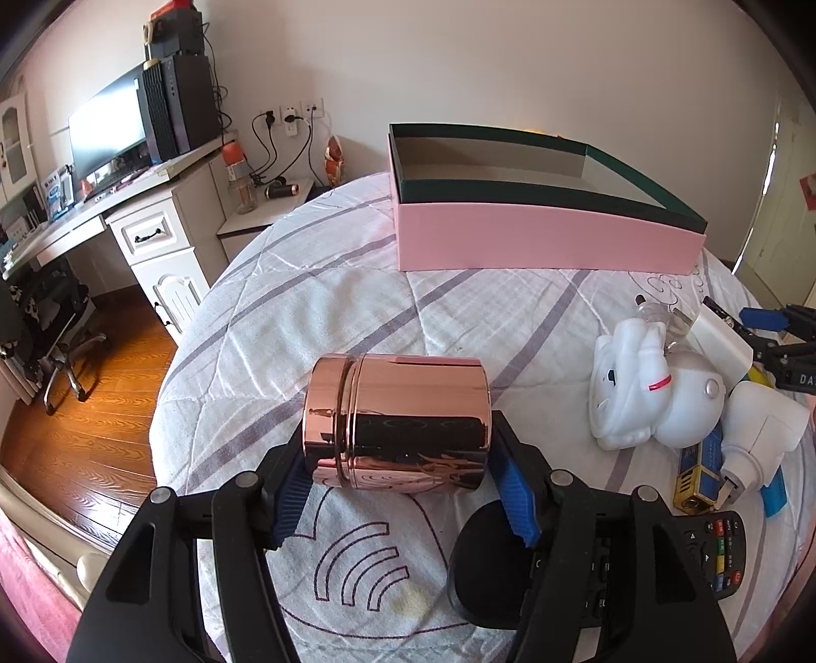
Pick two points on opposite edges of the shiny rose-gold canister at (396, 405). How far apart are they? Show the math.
Actual span ≈ 4.4 cm
Opposite edges: (393, 491), (399, 355)
Span in pixels = sqrt((399 - 393)^2 + (491 - 355)^2) = 136 px
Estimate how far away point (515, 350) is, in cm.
14.6
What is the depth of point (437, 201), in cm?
16.6
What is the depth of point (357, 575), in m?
0.080
